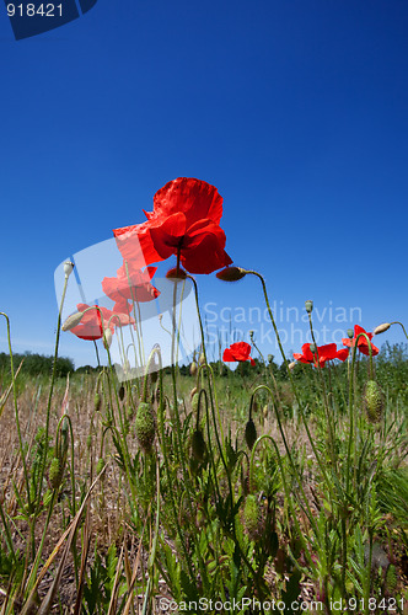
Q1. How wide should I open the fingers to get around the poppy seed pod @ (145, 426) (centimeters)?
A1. About 1.1 centimeters.

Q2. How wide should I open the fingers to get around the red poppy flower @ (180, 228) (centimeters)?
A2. About 6.3 centimeters.

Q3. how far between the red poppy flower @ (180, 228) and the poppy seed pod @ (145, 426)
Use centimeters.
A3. About 11.2 centimeters.

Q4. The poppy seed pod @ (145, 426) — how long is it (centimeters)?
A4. About 2.7 centimeters.

